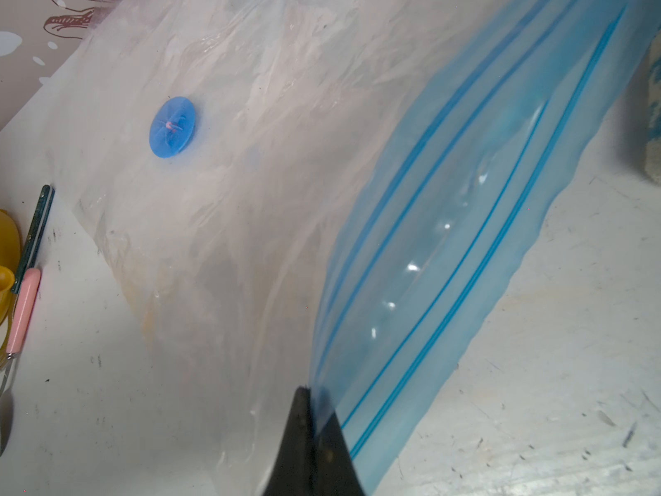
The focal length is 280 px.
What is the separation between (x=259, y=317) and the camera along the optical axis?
19.0cm

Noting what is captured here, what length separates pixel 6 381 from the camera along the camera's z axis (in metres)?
0.272

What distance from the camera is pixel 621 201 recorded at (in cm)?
14.1

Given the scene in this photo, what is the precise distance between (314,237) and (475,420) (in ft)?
0.415

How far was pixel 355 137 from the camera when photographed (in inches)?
7.34

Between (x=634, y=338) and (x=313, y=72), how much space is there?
227mm

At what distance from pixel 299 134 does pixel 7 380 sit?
0.392 metres

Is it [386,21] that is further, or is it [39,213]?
[39,213]

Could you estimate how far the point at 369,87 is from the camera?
0.618 feet

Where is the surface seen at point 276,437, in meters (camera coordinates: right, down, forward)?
(-0.035, 0.112, 0.175)

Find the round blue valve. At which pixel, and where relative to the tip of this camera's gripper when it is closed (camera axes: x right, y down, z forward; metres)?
(172, 127), offset (-0.139, -0.153, 0.149)

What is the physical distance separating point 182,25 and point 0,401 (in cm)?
41.5

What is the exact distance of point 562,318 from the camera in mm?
141

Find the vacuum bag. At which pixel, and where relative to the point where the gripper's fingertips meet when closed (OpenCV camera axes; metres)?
[259, 171], offset (-0.048, -0.103, 0.112)

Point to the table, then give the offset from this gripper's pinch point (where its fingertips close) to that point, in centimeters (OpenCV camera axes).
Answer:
(558, 386), offset (11.2, 1.1, 4.2)

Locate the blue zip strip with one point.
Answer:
(451, 258)

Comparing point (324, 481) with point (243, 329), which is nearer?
point (324, 481)

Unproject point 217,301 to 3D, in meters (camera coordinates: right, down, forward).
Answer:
(-0.085, 0.038, 0.203)

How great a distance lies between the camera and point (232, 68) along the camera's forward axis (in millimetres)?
232

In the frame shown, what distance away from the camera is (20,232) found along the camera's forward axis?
307mm

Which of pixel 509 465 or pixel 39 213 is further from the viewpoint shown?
pixel 39 213
